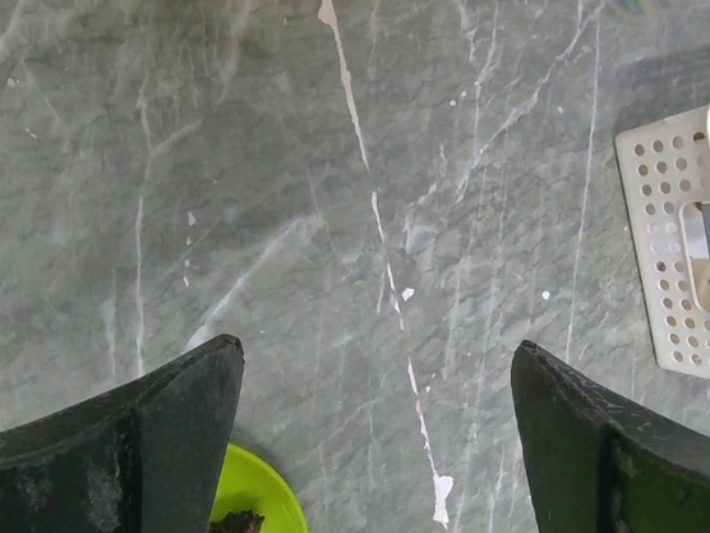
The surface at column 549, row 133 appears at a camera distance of 14.9in.
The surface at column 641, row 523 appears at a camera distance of 2.6in.
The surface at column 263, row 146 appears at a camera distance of 11.4in.
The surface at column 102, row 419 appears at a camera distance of 3.5in.
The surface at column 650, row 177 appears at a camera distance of 15.1in.
